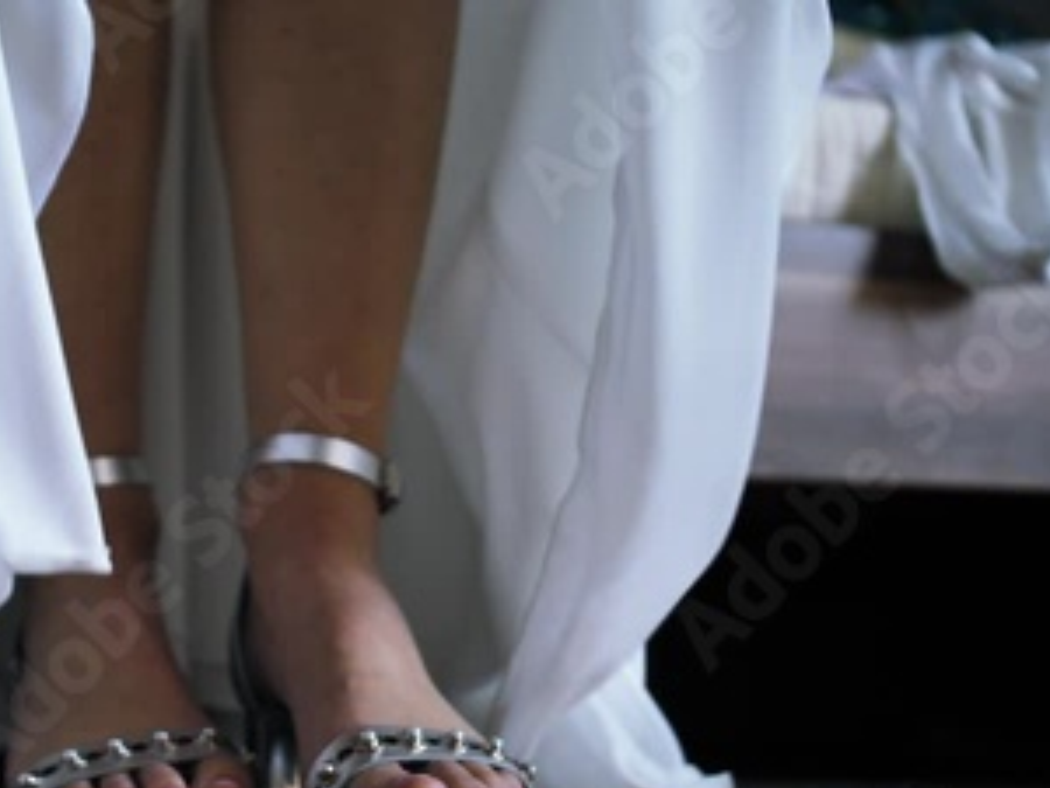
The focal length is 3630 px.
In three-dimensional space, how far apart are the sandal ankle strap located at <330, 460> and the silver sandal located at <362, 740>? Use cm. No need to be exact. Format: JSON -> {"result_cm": 15}
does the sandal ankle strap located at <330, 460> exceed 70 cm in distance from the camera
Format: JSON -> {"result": true}
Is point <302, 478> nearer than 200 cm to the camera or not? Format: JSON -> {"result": true}
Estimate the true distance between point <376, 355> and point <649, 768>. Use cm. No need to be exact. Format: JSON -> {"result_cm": 26}
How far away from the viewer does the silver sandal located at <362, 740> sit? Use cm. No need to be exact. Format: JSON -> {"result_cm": 160}
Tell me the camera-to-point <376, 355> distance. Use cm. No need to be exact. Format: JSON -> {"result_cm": 169}
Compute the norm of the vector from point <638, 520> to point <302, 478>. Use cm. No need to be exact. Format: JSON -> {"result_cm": 16}
